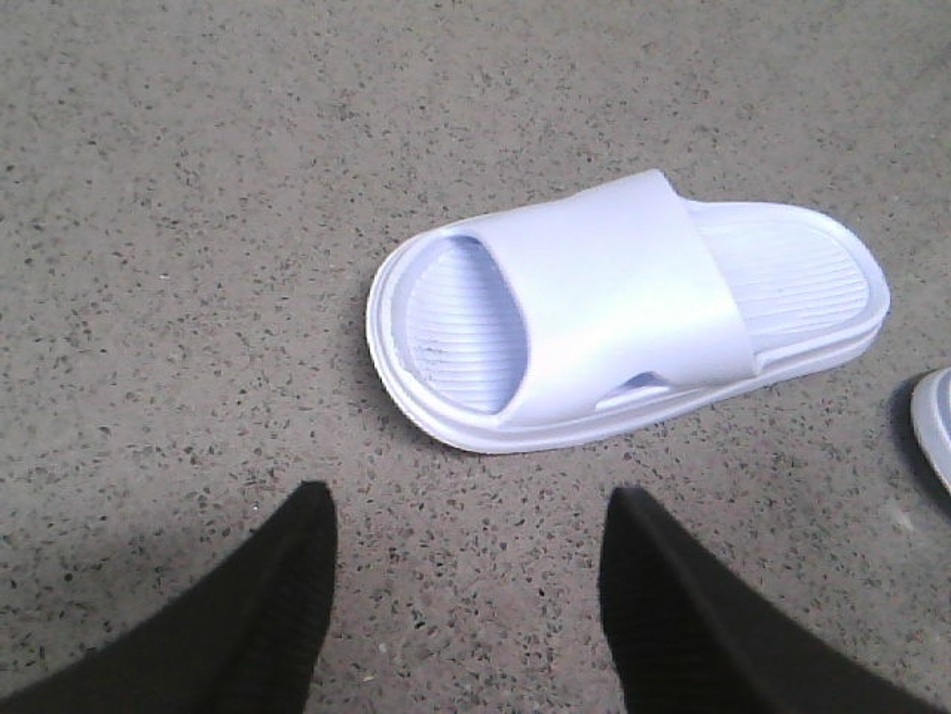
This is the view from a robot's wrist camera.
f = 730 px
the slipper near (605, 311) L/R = Right.
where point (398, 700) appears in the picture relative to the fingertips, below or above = Below.
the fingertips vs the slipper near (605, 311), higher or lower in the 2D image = Lower.
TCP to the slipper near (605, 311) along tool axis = 13.4 cm.
